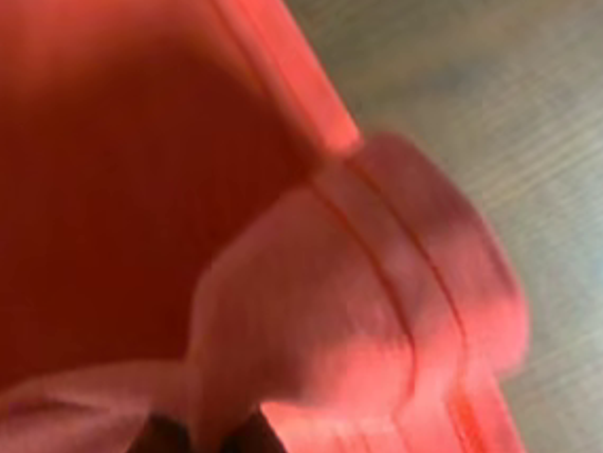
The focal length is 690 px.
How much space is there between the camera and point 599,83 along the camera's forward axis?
0.545ft

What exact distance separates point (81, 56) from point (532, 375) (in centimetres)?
13.8

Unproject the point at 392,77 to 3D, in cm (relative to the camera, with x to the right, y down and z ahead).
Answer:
(2.1, -3.6, 16.8)

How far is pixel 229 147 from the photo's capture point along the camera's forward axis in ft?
0.55

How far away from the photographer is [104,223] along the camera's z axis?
17.2 cm

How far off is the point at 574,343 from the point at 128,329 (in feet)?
0.36

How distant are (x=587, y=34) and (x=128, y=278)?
0.407 ft

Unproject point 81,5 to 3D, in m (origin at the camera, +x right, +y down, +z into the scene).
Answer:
(-0.055, -0.055, 0.162)

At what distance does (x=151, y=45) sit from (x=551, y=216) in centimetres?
10.5

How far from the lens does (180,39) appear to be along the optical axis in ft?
0.53

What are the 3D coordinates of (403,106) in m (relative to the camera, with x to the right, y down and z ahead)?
(0.024, -0.029, 0.169)

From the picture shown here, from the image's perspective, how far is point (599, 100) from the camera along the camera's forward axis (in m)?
0.17

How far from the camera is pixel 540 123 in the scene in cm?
16.9

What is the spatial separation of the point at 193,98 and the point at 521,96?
77 millimetres

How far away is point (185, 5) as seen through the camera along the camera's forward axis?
16.1cm

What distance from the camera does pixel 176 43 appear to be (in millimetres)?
162

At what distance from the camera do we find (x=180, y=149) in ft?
0.55

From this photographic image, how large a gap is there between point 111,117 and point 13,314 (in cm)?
6.0
